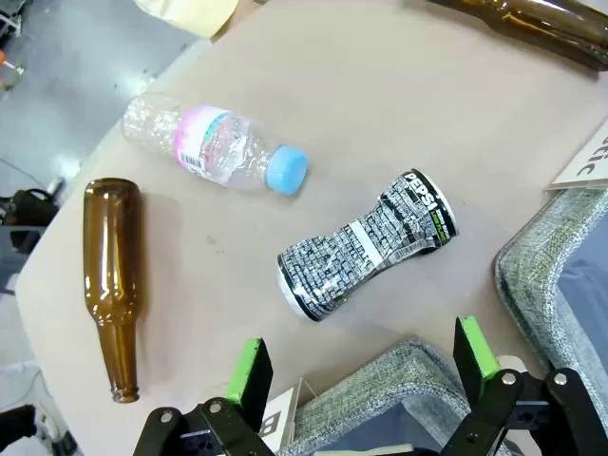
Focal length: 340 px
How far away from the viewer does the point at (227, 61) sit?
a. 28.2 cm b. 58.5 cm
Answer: a.
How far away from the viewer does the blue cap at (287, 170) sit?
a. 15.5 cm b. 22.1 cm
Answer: b.
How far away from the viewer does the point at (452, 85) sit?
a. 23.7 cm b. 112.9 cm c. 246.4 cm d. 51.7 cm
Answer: a.
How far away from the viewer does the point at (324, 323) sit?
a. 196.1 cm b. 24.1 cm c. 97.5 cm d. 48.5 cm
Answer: b.
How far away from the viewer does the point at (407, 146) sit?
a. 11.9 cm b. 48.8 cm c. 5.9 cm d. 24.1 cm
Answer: d.
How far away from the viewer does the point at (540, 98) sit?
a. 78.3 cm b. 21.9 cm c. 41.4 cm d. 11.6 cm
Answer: b.
